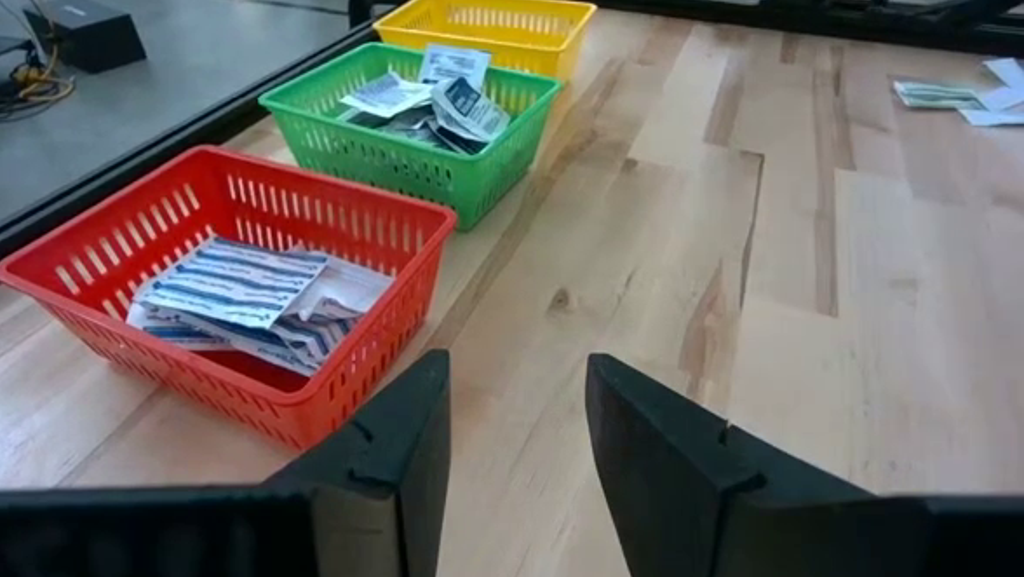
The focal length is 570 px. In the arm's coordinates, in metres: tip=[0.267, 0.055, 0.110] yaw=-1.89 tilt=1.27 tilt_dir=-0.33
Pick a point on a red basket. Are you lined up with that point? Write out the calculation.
Red basket: at (225, 281)
Where the gripper would land, going straight down: below the image
Offset right in the image ≈ -0.117 m
Offset up in the image ≈ 0.117 m
Image right, in the arm's axes = (cos(yaw), sin(yaw)) = (cos(-1.89), sin(-1.89)) = (-0.314, -0.949)
Image up, in the arm's axes = (-sin(yaw), cos(yaw)) = (0.949, -0.314)
Move = offset right * image right + offset up * image up = -0.117 * (-0.314, -0.949) + 0.117 * (0.949, -0.314) = (0.148, 0.074) m
Target = tip + move = (0.267, 0.055) + (0.148, 0.074) = (0.415, 0.129) m
Distance to move = sqrt(0.148^2 + 0.074^2) = 0.165 m
Lined up (within 0.02 m)? 0.165 >= 0.02, so no
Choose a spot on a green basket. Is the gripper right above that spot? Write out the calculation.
Green basket: at (406, 117)
Where the gripper would land, going straight down: below the image
Offset right in the image ≈ -0.049 m
Offset up in the image ≈ 0.246 m
Image right, in the arm's axes = (cos(yaw), sin(yaw)) = (cos(-1.89), sin(-1.89)) = (-0.314, -0.949)
Image up, in the arm's axes = (-sin(yaw), cos(yaw)) = (0.949, -0.314)
Move = offset right * image right + offset up * image up = -0.049 * (-0.314, -0.949) + 0.246 * (0.949, -0.314) = (0.249, -0.031) m
Target = tip + move = (0.267, 0.055) + (0.249, -0.031) = (0.516, 0.024) m
Distance to move = sqrt(0.249^2 + (-0.031)^2) = 0.251 m
Lined up (within 0.02 m)? 0.251 >= 0.02, so no
